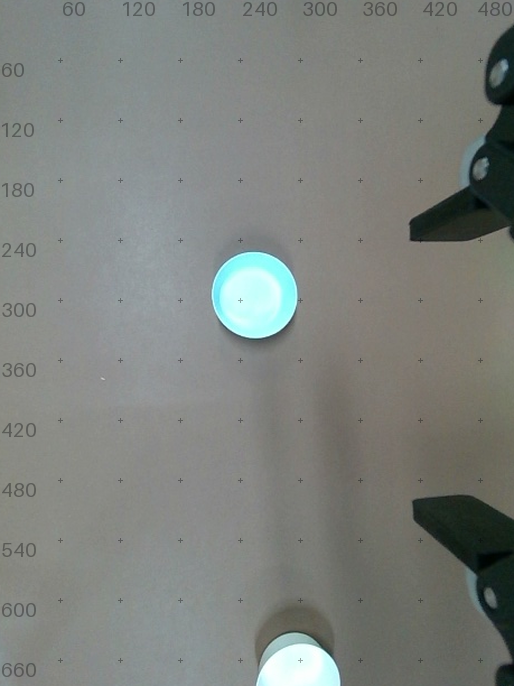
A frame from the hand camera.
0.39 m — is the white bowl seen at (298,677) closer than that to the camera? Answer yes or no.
No.
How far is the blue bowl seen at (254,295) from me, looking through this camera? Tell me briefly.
0.639 m.
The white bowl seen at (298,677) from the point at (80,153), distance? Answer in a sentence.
The distance is about 0.804 m.
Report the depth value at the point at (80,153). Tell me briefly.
Estimated at 0.609 m.
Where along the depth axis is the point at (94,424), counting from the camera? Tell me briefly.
About 0.611 m from the camera.
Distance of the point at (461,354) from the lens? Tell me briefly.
0.690 m.
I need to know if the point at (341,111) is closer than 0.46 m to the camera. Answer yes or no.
No.
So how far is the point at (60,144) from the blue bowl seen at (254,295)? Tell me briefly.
Around 0.346 m.
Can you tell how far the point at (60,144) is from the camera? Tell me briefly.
About 0.606 m.
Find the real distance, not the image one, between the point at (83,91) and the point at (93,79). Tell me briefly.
About 0.023 m apart.
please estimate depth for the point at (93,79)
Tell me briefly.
0.612 m.
